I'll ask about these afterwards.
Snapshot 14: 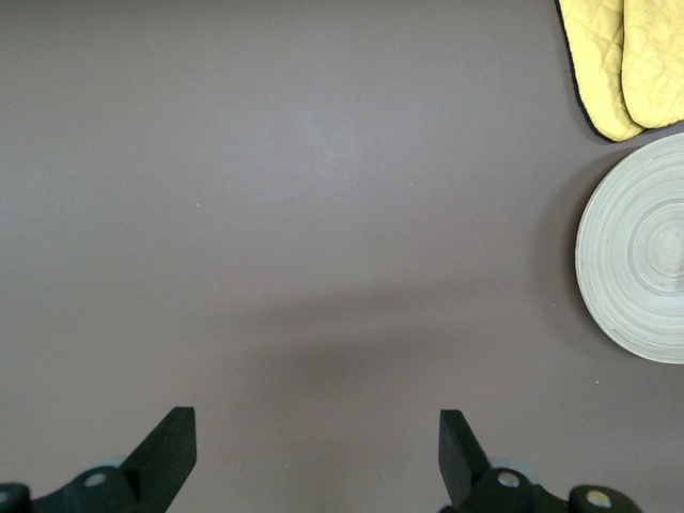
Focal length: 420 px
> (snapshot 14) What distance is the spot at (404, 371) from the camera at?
Around 57.4 cm.
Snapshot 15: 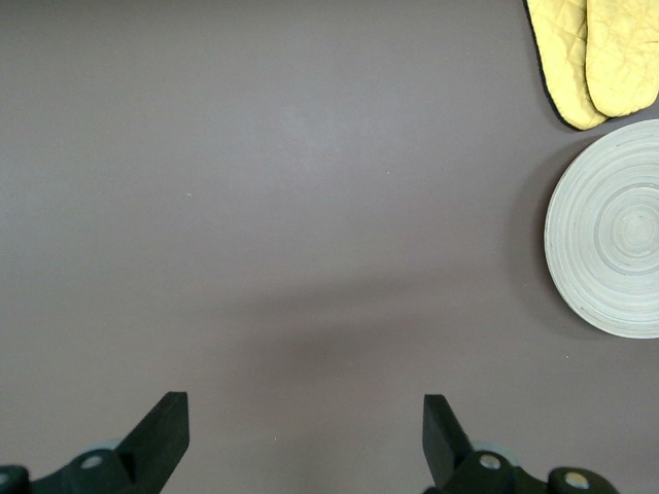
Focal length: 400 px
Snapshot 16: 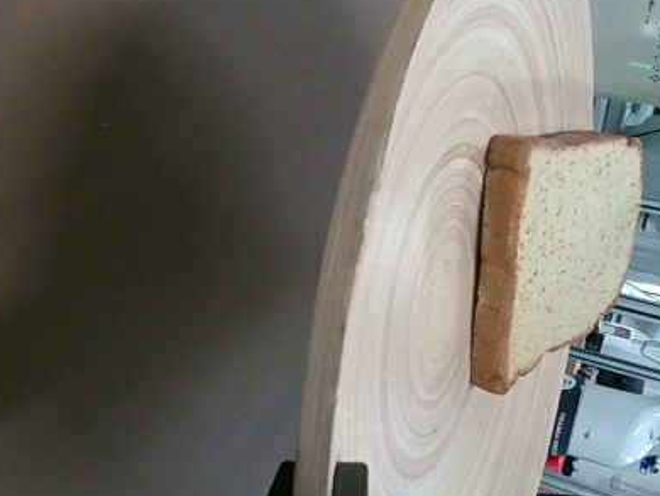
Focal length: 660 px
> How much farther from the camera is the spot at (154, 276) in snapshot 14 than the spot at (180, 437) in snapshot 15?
40.9 cm.
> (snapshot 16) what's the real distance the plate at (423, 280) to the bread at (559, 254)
Around 9.4 cm.
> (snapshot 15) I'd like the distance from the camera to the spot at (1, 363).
Around 58.8 cm.
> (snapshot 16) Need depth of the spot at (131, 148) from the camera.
Around 23.2 cm.
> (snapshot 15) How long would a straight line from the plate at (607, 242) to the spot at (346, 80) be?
Around 43.1 cm.
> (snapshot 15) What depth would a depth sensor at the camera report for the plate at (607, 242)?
Around 56.2 cm.
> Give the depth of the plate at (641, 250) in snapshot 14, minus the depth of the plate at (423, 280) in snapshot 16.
32.2 cm.
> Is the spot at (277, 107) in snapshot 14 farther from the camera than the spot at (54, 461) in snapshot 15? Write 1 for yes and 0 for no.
0
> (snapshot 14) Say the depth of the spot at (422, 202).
Around 54.5 cm.
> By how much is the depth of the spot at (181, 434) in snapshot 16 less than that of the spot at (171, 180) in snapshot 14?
23.9 cm.
